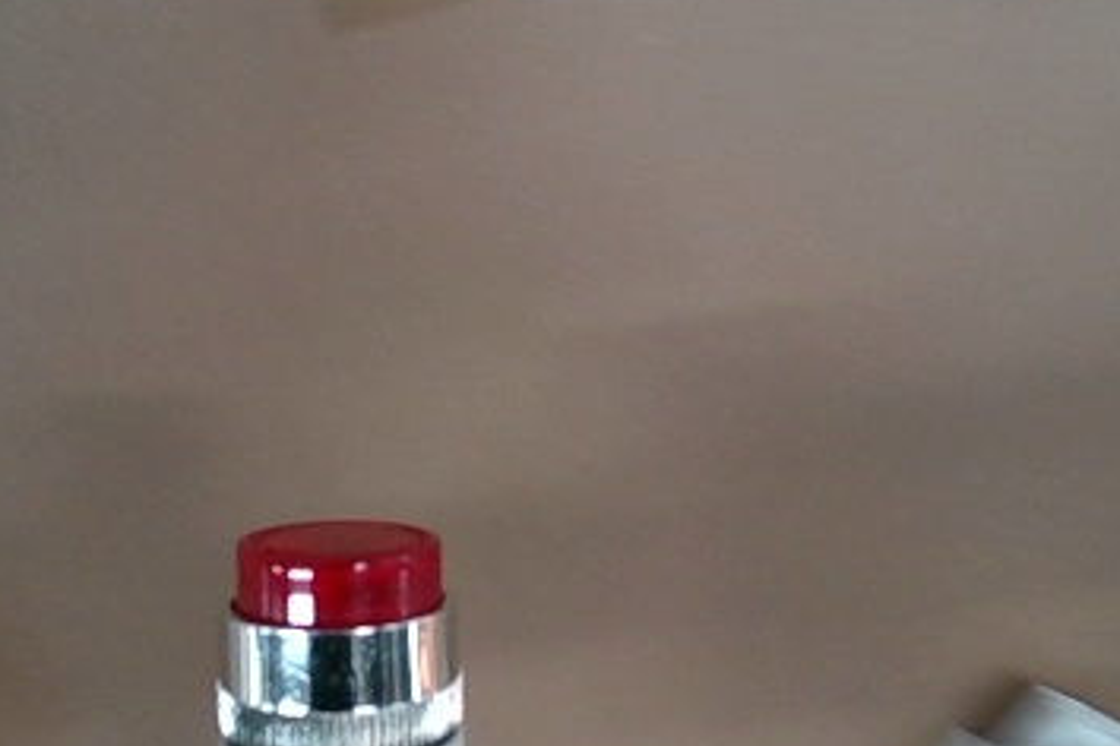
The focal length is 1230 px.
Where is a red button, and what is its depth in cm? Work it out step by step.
Position in the image: (346, 573)
Endpoints: (238, 575), (441, 575)
Size in the image = 441 - 238 = 203 px
Actual size ≈ 2.3 cm
Depth = focal length · actual size / size in the image = 1230 · 2.3 / 203 = 13.9 cm
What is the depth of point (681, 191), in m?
0.198
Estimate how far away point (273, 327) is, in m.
0.209
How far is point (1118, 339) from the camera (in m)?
0.207
